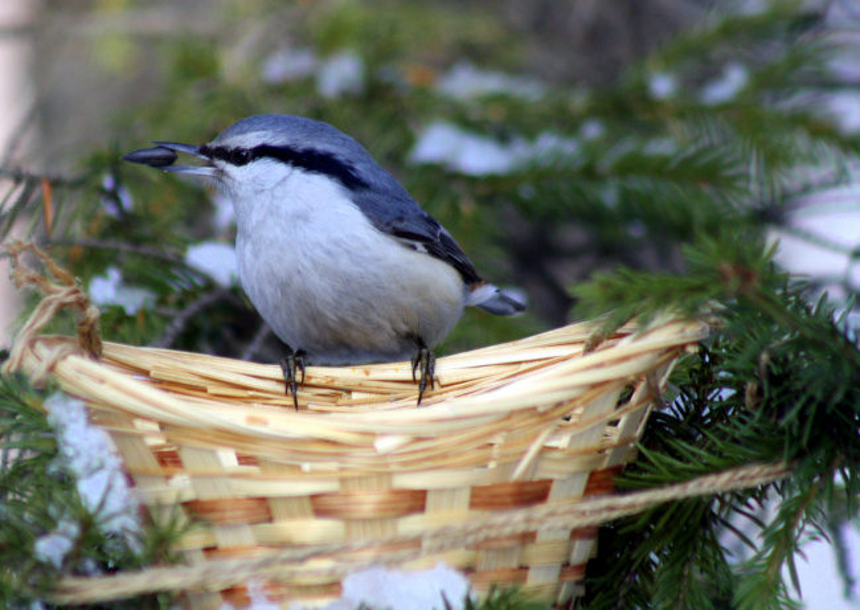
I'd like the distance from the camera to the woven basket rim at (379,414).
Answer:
around 0.390 metres
